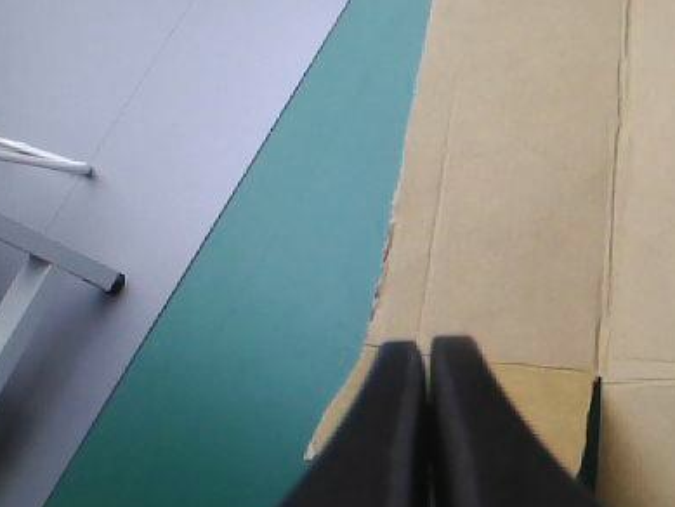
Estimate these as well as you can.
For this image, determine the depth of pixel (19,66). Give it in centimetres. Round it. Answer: 275 centimetres.
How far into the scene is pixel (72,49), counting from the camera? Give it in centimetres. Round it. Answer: 261 centimetres.
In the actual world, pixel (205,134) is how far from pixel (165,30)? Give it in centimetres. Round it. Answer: 49 centimetres.
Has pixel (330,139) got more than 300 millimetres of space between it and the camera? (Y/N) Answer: Y.
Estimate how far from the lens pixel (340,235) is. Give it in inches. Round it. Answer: 18 inches.
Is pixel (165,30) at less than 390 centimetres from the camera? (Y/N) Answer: Y.
